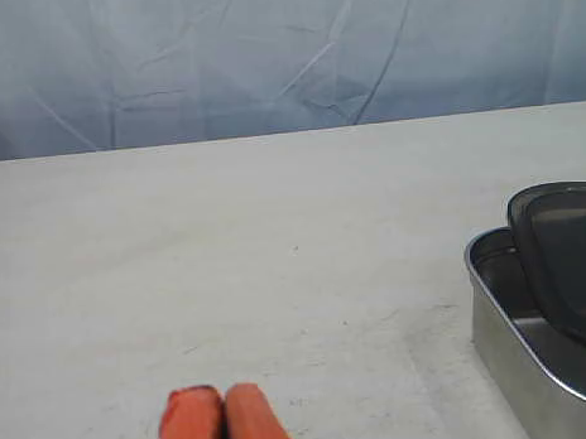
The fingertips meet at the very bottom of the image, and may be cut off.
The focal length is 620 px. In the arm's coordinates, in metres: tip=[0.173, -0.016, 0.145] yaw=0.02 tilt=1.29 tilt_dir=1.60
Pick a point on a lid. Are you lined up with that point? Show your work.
Lid: at (579, 254)
Going straight down, the gripper lands: below the image
Offset right in the image ≈ 0.179 m
Offset up in the image ≈ 0.182 m
Image right, in the arm's axes = (cos(yaw), sin(yaw)) = (cos(0.02), sin(0.02)) = (1.000, 0.020)
Image up, in the arm's axes = (-sin(yaw), cos(yaw)) = (-0.020, 1.000)
Move = offset right · image right + offset up · image up = 0.179 · (1.000, 0.020) + 0.182 · (-0.020, 1.000) = (0.175, 0.186) m
New position = tip + move = (0.173, -0.016) + (0.175, 0.186) = (0.348, 0.170) m
Length of the move = √(0.175² + 0.186²) = 0.255 m
Lined up (within 0.02 m)? 0.255 ≥ 0.02, so no
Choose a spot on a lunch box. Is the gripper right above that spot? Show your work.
Lunch box: at (539, 372)
Going straight down, the gripper lands: below the image
Offset right in the image ≈ 0.134 m
Offset up in the image ≈ 0.113 m
Image right, in the arm's axes = (cos(yaw), sin(yaw)) = (cos(0.02), sin(0.02)) = (1.000, 0.020)
Image up, in the arm's axes = (-sin(yaw), cos(yaw)) = (-0.020, 1.000)
Move = offset right · image right + offset up · image up = 0.134 · (1.000, 0.020) + 0.113 · (-0.020, 1.000) = (0.132, 0.116) m
New position = tip + move = (0.173, -0.016) + (0.132, 0.116) = (0.305, 0.100) m
Length of the move = √(0.132² + 0.116²) = 0.176 m
Lined up (within 0.02 m)? 0.176 ≥ 0.02, so no
